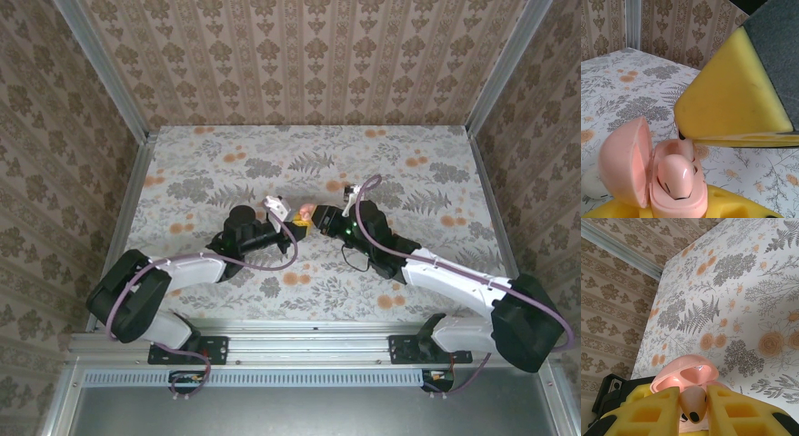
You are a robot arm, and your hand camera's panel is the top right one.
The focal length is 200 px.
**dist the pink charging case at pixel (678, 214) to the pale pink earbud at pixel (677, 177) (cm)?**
1.1 centimetres

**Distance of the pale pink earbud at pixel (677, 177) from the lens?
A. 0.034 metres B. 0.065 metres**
B

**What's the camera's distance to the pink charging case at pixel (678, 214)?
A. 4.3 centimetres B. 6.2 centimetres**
B

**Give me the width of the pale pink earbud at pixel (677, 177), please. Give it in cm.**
1.3 centimetres

